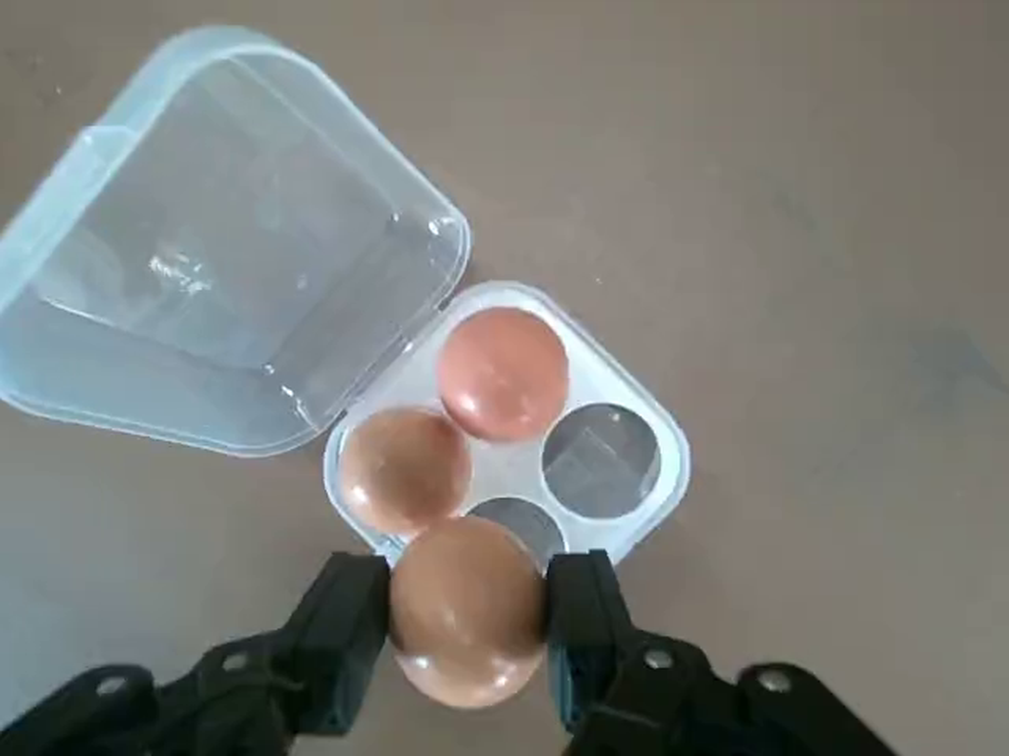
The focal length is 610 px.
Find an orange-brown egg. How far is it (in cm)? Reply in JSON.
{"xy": [404, 460], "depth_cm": 18.6}
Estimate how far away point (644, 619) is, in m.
0.246
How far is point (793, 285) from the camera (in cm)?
23.0
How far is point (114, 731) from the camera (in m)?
0.082
